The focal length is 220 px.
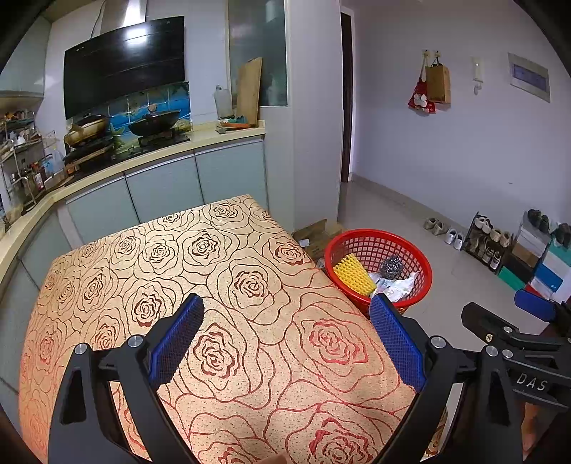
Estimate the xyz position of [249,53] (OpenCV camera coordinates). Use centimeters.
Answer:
(-20.4, -107.2, 93.8)

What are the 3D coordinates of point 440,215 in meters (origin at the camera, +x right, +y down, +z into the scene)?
(1.440, -0.200, 1.670)

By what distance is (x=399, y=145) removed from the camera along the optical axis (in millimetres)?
1799

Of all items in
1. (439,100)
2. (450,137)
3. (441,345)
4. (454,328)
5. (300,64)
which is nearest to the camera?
(441,345)

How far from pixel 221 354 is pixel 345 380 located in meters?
0.15

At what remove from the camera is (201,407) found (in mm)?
174

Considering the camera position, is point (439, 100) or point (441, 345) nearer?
point (441, 345)

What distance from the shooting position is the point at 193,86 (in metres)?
1.17

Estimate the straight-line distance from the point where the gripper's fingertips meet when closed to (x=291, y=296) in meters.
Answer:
0.19

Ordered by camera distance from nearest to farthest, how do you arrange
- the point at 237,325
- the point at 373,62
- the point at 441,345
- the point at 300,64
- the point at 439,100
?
the point at 441,345, the point at 237,325, the point at 300,64, the point at 439,100, the point at 373,62

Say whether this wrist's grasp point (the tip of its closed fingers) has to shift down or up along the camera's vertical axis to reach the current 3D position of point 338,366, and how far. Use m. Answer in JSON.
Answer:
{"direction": "down", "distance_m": 0.114}

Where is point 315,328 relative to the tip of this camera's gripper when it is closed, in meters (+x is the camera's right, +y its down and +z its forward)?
(0.040, 0.082, 0.134)

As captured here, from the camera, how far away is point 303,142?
946 millimetres

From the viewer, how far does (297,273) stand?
0.35 m

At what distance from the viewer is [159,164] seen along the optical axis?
0.88 m

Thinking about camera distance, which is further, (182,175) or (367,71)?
(367,71)

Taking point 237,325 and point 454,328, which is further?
point 454,328

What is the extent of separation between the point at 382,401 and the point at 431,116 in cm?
206.3

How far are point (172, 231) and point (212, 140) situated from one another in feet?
2.26

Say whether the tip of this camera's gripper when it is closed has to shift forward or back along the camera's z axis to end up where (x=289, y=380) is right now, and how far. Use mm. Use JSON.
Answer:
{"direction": "forward", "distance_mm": 77}

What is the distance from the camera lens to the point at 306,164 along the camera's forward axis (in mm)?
1016

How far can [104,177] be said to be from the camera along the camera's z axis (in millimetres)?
734

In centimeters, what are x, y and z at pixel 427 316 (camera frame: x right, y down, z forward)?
(77.5, 43.0, 96.5)

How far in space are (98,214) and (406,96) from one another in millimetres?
2432

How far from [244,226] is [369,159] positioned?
7.100 feet

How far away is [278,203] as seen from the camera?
4.091 ft

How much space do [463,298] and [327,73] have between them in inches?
58.47
